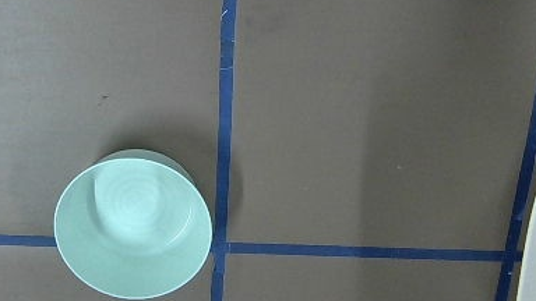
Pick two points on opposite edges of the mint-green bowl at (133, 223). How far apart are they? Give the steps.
Physical size ~ 11.5 cm
Opposite edges: (94, 164), (171, 292)
Size in pixels = sqrt((171 - 94)**2 + (292 - 164)**2) = 149 px
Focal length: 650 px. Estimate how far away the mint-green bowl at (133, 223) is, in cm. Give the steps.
Distance = focal length * physical size / size in pixels = 650 * 11.5 / 149 = 50.2 cm
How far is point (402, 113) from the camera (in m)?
0.492
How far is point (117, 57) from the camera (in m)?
0.488
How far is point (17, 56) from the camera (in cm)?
49.1
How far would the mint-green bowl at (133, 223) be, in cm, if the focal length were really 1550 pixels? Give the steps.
Distance = focal length * physical size / size in pixels = 1550 * 11.5 / 149 = 119.6 cm
